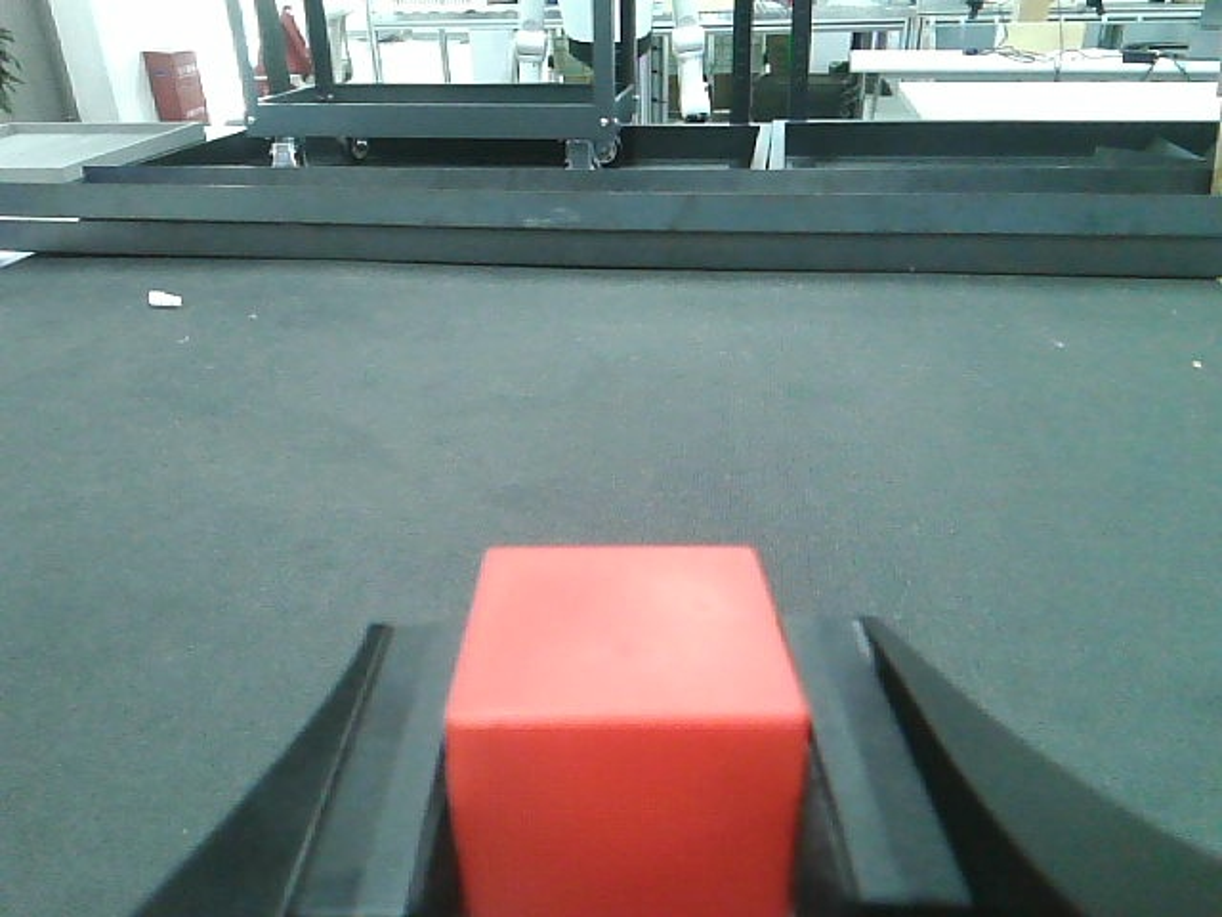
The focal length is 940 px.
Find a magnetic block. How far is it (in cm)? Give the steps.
Location: (623, 746)
Opposite edges: (445, 730), (810, 730)
Size in pixels = 810 - 445 = 365 px
True size: about 3.4 cm
Distance from the camera = focal length * true size / size in pixels = 940 * 3.4 / 365 = 8.8 cm
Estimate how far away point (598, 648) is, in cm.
9.4
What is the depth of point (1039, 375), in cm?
71.2
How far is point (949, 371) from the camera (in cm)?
72.5
